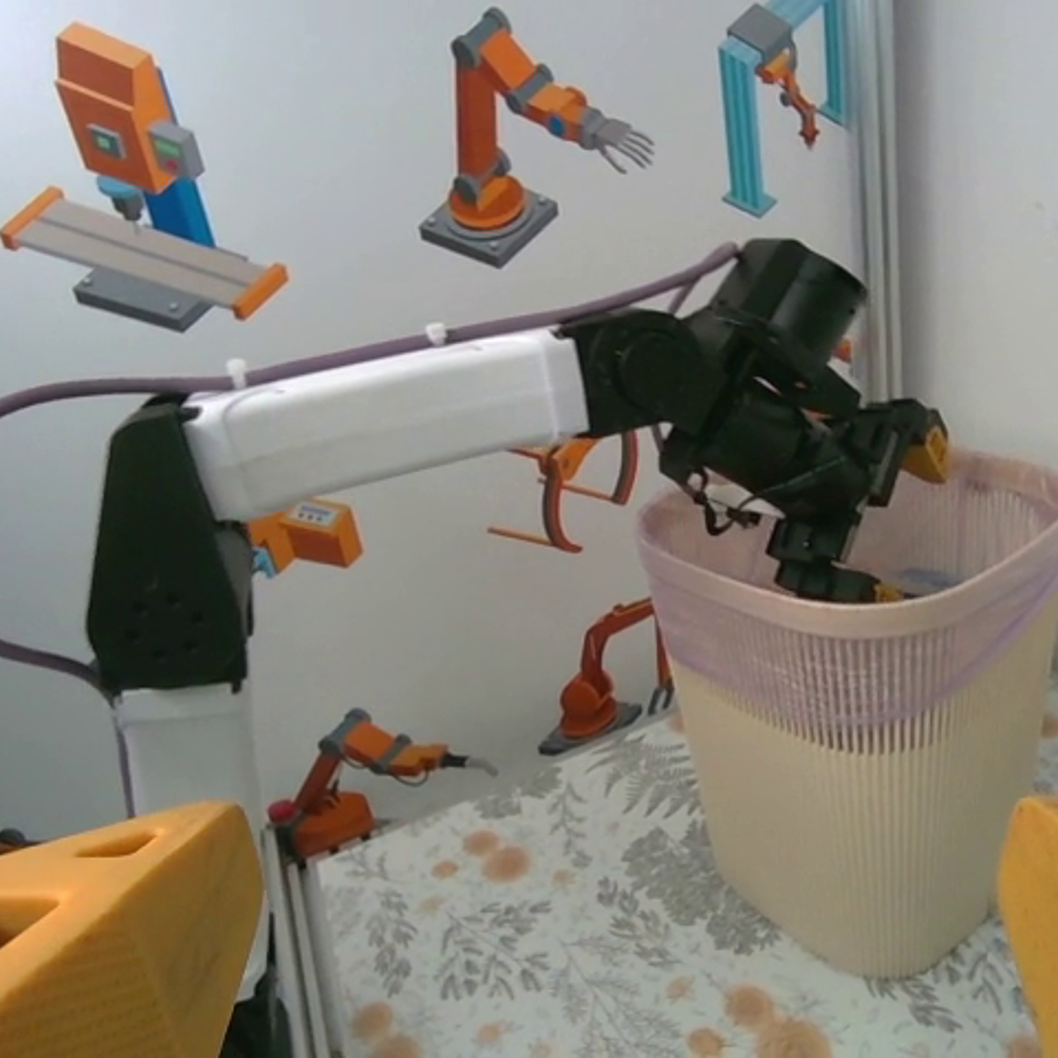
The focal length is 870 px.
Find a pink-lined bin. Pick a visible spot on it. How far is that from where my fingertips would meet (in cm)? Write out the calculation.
Where the fingertips would meet: pixel (629, 843), depth ≈ 9.4 cm
Pink-lined bin: pixel (865, 737), depth ≈ 49.0 cm
Forward = object depth - fingertip depth = 49.0 - 9.4 = 39.6 cm
Right of the fingertips ≈ 13.6 cm
Down from the fingertips ≈ 8.5 cm
Total distance = √(forward² + right² + down²) = √(39.6² + 13.6² + 8.5²) = 42.7 cm
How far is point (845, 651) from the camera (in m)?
0.463
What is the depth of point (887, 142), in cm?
86.9
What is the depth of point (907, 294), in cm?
95.1
